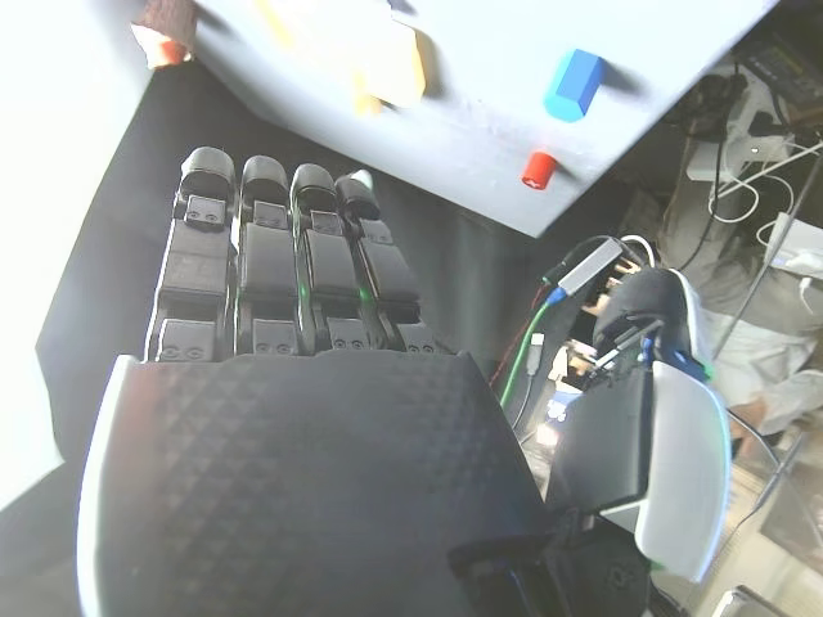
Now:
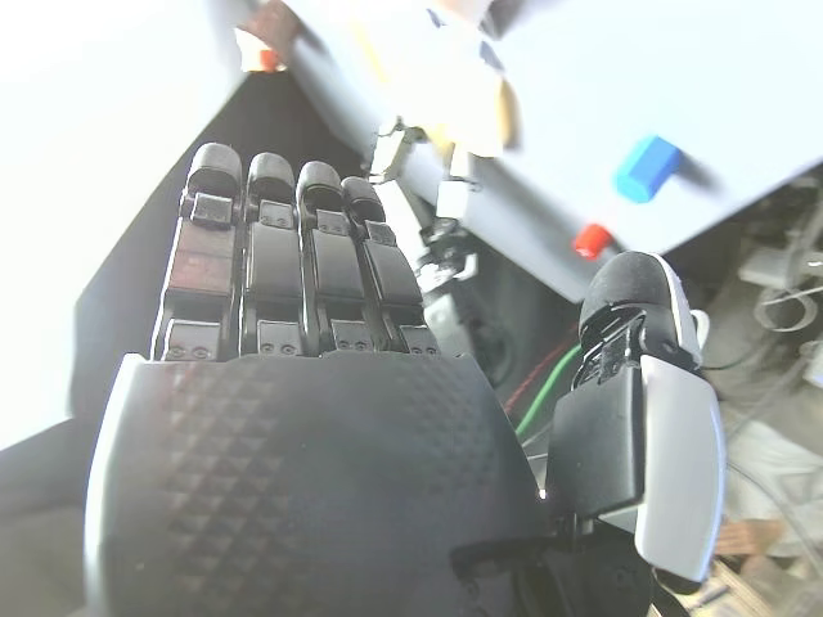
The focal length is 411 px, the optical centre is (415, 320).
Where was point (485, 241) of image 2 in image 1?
[435, 193]
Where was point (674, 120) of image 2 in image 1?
[591, 30]
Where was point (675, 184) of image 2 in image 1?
[604, 95]
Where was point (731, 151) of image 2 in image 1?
[649, 51]
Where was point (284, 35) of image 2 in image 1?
[182, 21]
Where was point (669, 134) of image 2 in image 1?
[588, 44]
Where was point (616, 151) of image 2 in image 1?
[542, 73]
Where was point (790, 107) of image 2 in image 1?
out of view
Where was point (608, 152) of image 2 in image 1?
[535, 76]
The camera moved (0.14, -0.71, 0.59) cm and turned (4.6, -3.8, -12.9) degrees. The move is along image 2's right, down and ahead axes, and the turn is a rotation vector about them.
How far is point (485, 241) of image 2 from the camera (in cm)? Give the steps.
In image 1: (435, 193)
Lens distortion: small
Without the rotation = (435, 193) rotated by (-4.6, 3.8, 12.9) degrees = (485, 238)
Parallax in y = 238 - 241 = -3 px, too small to triangulate
Depth ≈ 82.9 cm
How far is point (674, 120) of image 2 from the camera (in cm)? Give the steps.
In image 1: (591, 30)
Lens distortion: too large to triangulate
Depth ≈ 25.5 cm
